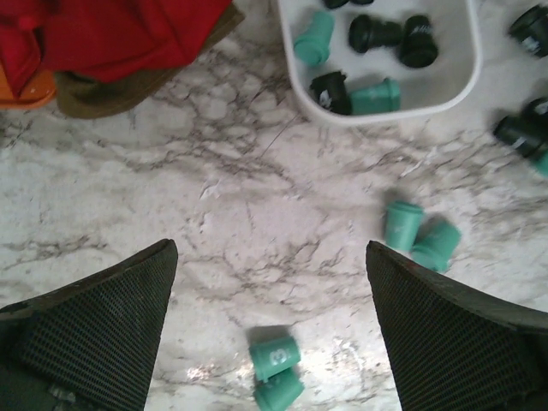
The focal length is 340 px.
Keeping the gripper fixed, to line up with it the black tapered plastic coffee capsule near (370, 33) would have to be pushed in this view to the left.
Left/right direction to push the teal tapered plastic coffee capsule near (276, 355) to the black tapered plastic coffee capsule near (370, 33): right.
Vertical direction of the teal tapered plastic coffee capsule near (276, 355) from the black tapered plastic coffee capsule near (370, 33) in the frame: down
